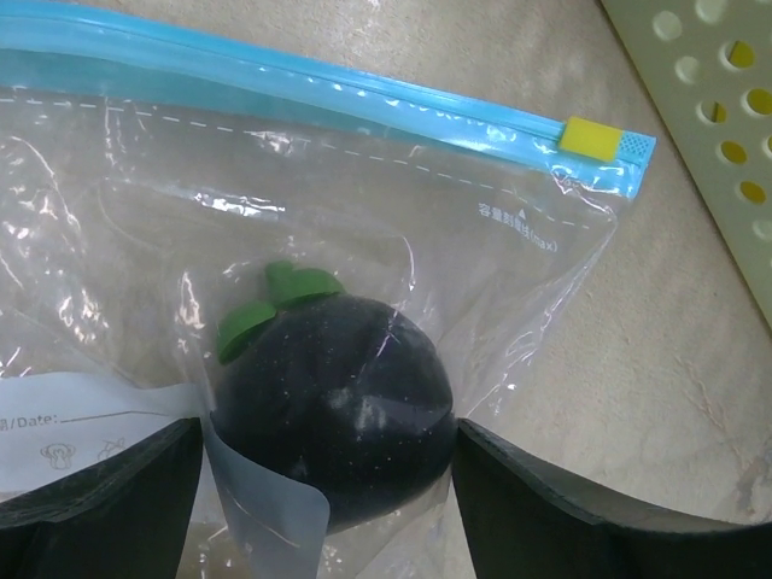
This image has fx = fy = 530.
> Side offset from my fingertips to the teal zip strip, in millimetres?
Left 67 mm
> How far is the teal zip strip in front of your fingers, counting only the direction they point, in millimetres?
46 mm
